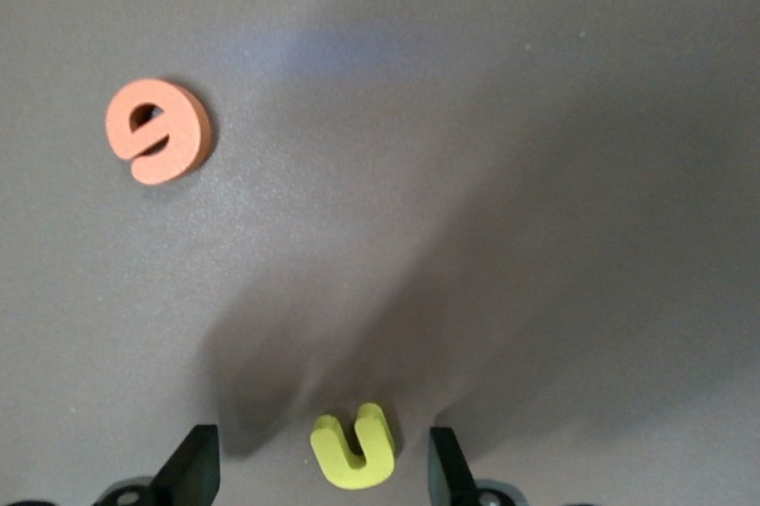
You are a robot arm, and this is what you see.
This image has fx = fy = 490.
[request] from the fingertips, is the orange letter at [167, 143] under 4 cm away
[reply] No
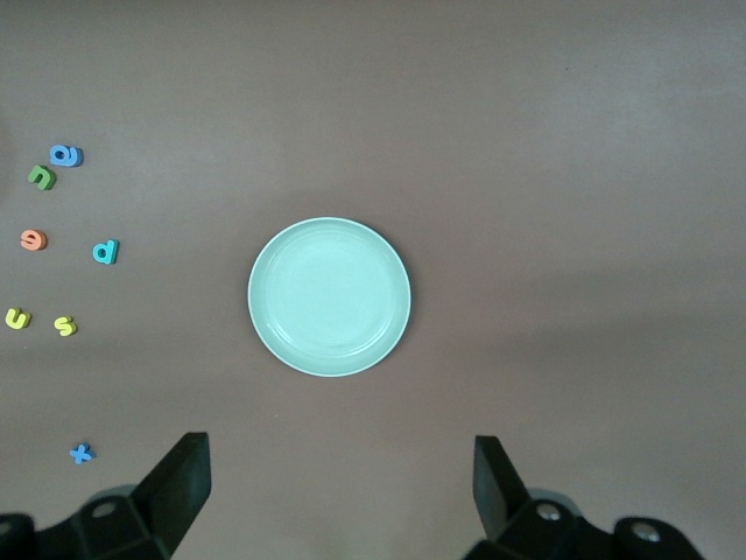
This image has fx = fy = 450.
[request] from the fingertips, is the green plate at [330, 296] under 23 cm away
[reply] No
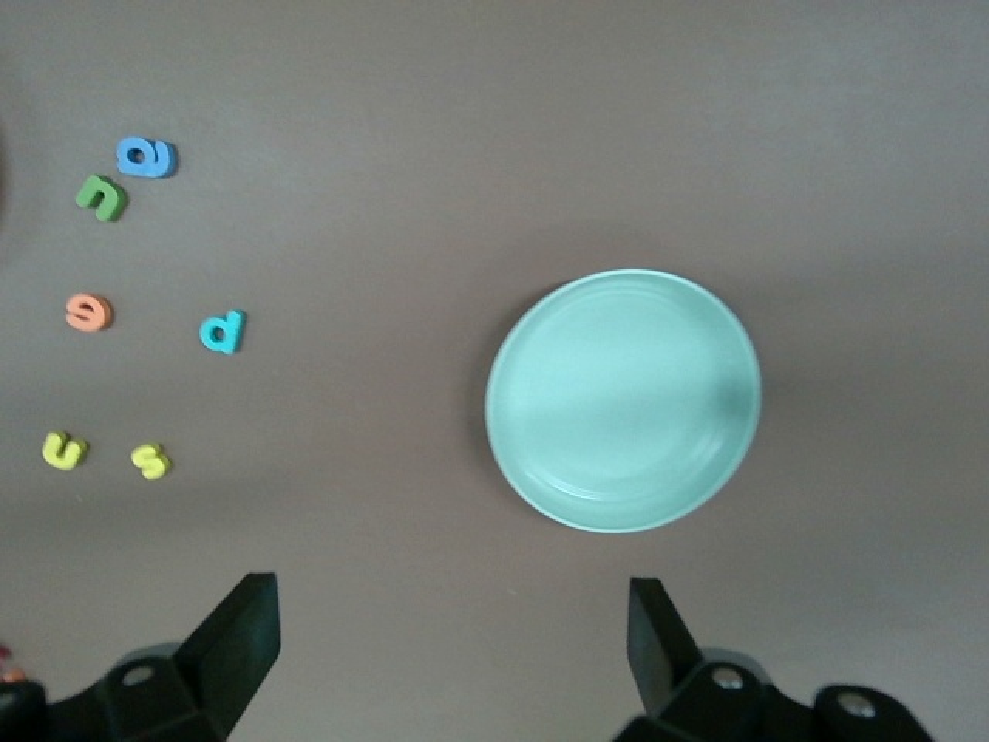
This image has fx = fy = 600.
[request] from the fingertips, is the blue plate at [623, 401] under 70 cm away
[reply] Yes
